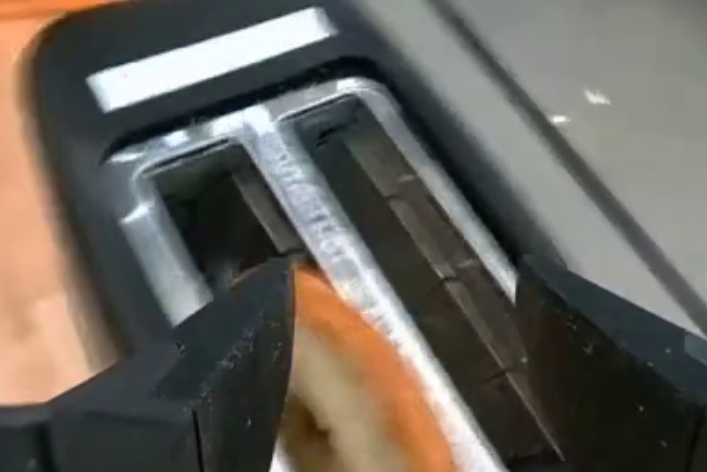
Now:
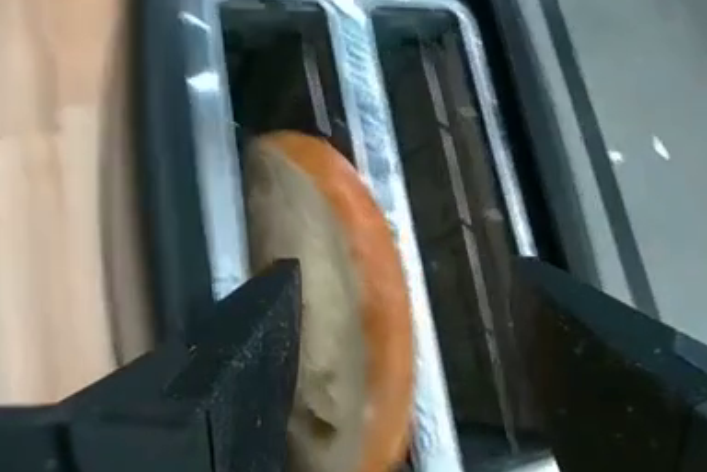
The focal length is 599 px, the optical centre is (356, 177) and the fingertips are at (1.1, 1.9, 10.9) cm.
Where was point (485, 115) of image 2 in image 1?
[422, 175]
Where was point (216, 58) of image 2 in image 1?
[161, 222]
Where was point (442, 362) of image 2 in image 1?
[475, 419]
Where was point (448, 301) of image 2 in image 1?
[453, 347]
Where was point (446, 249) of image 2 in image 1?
[438, 303]
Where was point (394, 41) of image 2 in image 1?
[314, 137]
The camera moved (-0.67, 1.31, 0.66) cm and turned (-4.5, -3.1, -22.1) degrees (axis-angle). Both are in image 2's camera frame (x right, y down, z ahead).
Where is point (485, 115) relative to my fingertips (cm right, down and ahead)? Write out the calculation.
In image 1: (422, 175)
Lens distortion: small
With the camera's turn undone = (422, 175) rotated by (4.5, 3.1, 22.1) degrees = (459, 160)
Parallax in y = 160 - 115 = 45 px
Pixels from centre = 160 - 177 = -17 px
Depth = (focal length * move down - pixels from centre * move ahead) / parallax = (599 * 1.31 - (-17) * 0.66) / 45 = (784.69 - (-11.22)) / 45 = 795.91 / 45 = 17.7 cm
Right of the camera = (x - centre x) * depth / focal length = (485 - 356) * 17.7 / 599 = 3.8 cm
Down from the camera = (y - centre y) * depth / focal length = (115 - 177) * 17.7 / 599 = -1.8 cm
Offset = (right, down, depth) - fingertips = (3.8, -1.8, 17.7) - (1.1, 1.9, 10.9) = (2.7, -3.7, 6.8) cm
If I closed now, would that point be between the fingertips? no
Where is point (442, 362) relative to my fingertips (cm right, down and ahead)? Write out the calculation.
In image 1: (475, 419)
Lens distortion: small
With the camera's turn undone = (475, 419) rotated by (4.5, 3.1, 22.1) degrees = (415, 401)
Parallax in y = 401 - 362 = 39 px
Pixels from centre = 401 - 177 = 224 px
Depth = (focal length * move down - pixels from centre * move ahead) / parallax = (599 * 1.31 - 224 * 0.66) / 39 = (784.69 - 147.84) / 39 = 636.85 / 39 = 16.3 cm
Right of the camera = (x - centre x) * depth / focal length = (442 - 356) * 16.3 / 599 = 2.3 cm
Down from the camera = (y - centre y) * depth / focal length = (362 - 177) * 16.3 / 599 = 5.0 cm
Offset = (right, down, depth) - fingertips = (2.3, 5.0, 16.3) - (1.1, 1.9, 10.9) = (1.2, 3.1, 5.4) cm
If I closed now, would that point be between the fingertips? no
